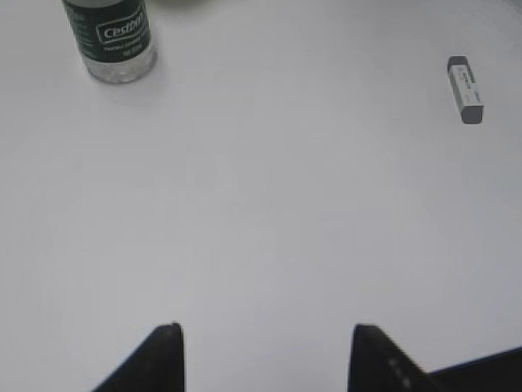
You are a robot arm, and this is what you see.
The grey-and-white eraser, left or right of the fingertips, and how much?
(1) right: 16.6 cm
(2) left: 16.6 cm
1
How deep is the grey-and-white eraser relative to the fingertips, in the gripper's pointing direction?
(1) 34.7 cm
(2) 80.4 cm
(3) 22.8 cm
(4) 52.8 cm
1
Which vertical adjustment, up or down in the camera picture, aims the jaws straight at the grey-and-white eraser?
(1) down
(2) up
2
